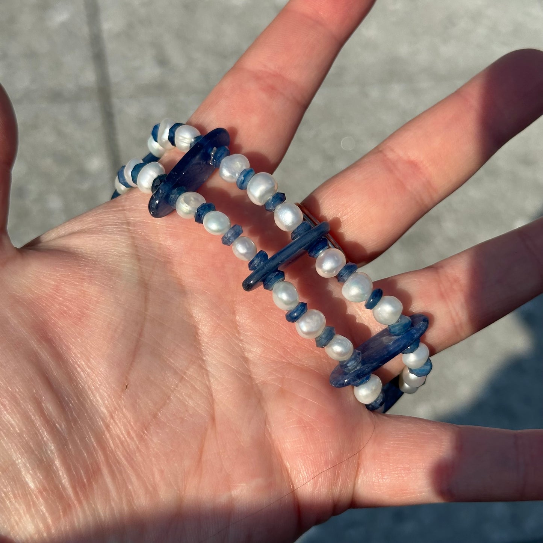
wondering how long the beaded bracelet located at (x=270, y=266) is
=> 0.077 metres
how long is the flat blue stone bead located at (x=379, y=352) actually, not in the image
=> 0.024 metres
